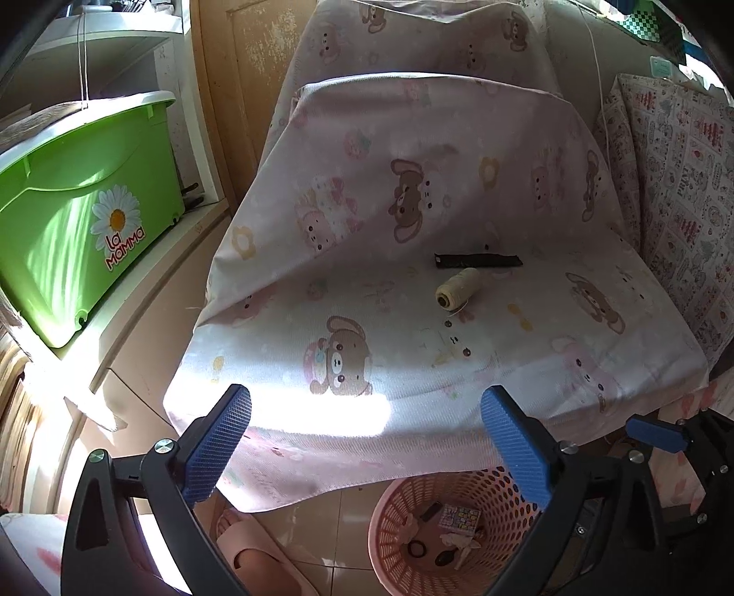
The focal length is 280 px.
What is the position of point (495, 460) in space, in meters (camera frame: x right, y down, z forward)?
(0.094, 0.111, 0.166)

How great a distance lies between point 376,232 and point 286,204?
3.74 inches

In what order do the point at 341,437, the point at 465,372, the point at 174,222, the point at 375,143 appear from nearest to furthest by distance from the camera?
1. the point at 341,437
2. the point at 465,372
3. the point at 375,143
4. the point at 174,222

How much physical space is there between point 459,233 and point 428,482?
1.205 feet

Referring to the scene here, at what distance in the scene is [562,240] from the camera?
299mm

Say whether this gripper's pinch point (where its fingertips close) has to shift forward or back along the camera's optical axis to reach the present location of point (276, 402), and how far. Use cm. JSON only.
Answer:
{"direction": "forward", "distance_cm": 5.7}

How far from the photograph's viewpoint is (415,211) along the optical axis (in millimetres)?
278

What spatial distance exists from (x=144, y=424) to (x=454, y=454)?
1.323ft

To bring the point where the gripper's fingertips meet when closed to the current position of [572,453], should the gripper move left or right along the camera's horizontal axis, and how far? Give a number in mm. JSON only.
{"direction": "right", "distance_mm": 61}

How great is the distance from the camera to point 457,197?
0.260m

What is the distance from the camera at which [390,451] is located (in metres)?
0.165

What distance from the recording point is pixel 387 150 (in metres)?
0.242

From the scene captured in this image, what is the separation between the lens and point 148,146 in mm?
317

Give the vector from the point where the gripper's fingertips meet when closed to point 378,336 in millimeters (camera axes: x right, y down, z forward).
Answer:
(11, -10, 96)

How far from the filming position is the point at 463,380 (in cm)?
18.5

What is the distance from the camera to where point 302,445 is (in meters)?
0.173

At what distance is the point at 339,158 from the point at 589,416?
307 mm

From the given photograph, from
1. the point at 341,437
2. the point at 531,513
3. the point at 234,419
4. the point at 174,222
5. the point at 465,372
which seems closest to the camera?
the point at 234,419

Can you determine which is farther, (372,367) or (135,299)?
(135,299)

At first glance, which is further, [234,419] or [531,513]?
[531,513]

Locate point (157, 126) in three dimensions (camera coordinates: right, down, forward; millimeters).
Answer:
(-373, -322, 322)

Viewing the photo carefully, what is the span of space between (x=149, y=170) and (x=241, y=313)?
0.358 meters

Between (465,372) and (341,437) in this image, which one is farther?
(465,372)

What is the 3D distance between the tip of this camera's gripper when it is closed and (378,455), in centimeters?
7.6

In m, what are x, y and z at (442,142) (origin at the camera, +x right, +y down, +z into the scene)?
(0.076, -0.161, 0.237)

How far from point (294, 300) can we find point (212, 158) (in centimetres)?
43.4

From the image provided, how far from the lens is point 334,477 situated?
22.6 cm
